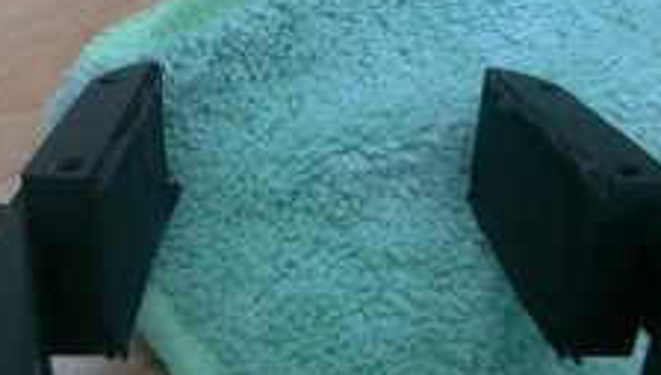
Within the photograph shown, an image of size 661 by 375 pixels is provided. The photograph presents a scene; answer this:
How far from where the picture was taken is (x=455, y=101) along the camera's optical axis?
104 mm

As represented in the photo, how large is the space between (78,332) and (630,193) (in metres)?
0.062

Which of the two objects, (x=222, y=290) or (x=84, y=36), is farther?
(x=84, y=36)

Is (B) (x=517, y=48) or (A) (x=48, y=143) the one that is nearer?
(A) (x=48, y=143)

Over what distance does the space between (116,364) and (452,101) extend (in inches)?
2.54

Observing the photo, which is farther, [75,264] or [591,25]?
[591,25]

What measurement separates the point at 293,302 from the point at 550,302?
33mm

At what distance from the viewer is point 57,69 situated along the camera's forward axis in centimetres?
11.0

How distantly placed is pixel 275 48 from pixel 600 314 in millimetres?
60

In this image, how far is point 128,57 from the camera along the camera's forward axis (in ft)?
0.318

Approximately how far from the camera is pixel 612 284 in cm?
7.4

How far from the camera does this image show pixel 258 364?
0.089 metres

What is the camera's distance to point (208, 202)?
0.094 m

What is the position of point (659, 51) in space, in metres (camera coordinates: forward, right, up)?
(0.113, 0.057, 0.024)

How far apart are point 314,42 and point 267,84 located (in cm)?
1.1

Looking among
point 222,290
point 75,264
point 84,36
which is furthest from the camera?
point 84,36

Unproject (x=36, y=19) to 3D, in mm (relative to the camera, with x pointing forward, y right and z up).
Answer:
(113, -55, 31)

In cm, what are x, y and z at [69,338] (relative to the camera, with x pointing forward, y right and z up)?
(7.3, -3.0, -1.7)

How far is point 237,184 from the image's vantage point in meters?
0.095

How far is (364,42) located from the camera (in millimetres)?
106

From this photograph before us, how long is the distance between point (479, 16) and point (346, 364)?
63mm

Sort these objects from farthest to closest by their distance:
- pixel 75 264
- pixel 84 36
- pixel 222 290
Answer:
pixel 84 36 > pixel 222 290 > pixel 75 264

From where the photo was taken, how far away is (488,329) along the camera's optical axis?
93 millimetres
